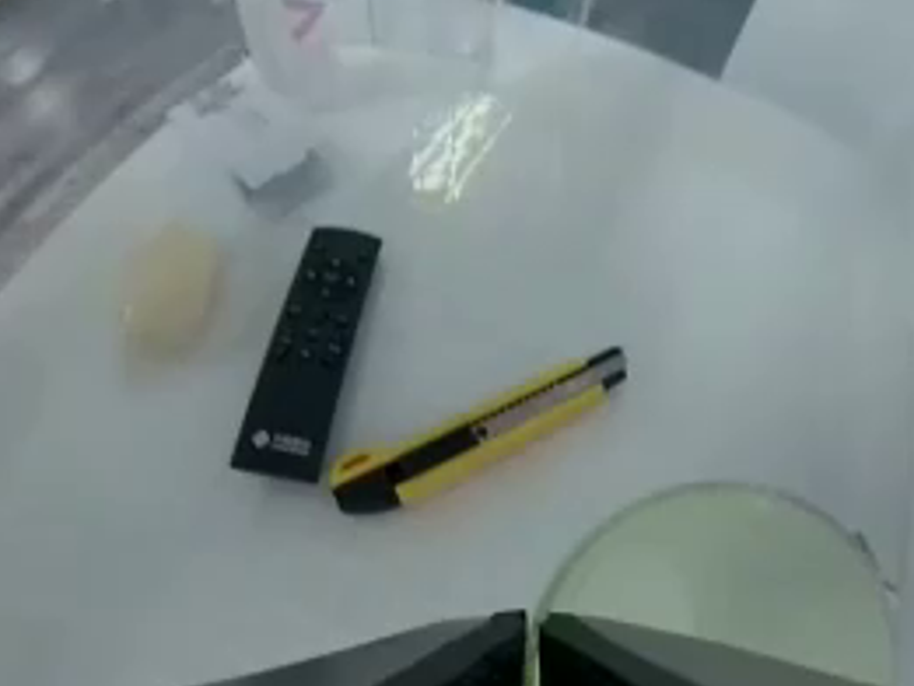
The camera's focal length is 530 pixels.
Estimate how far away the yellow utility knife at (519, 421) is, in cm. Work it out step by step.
Real size ≈ 16.1 cm
Edges: (334, 499), (625, 377)
Size in pixels = √((625 - 334)² + (499 - 377)²) = 316 px
Depth = focal length × real size / size in pixels = 530 × 16.1 / 316 = 27.0 cm
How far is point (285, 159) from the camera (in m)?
0.307
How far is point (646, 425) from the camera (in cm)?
28.9
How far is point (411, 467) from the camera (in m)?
0.242
